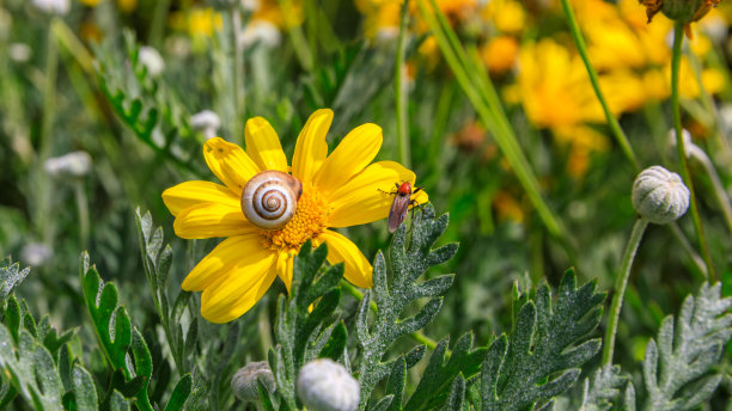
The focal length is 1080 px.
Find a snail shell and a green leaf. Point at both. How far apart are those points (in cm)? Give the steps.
Snail shell: at (270, 198), depth ≈ 19.2 cm
Green leaf: at (400, 294), depth ≈ 19.7 cm
Difference in the image plane ≈ 2.9 cm
Depth difference = 19.7 − 19.2 = 0.5 cm
Distance = √(difference in the image plane² + depth difference²) = √(2.9² + 0.5²) = 2.9 cm
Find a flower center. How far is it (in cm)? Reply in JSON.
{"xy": [300, 222], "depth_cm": 20.4}
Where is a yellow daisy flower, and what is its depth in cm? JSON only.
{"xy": [311, 219], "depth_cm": 20.5}
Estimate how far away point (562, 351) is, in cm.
19.9
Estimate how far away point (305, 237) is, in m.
0.204
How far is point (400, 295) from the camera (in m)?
0.197
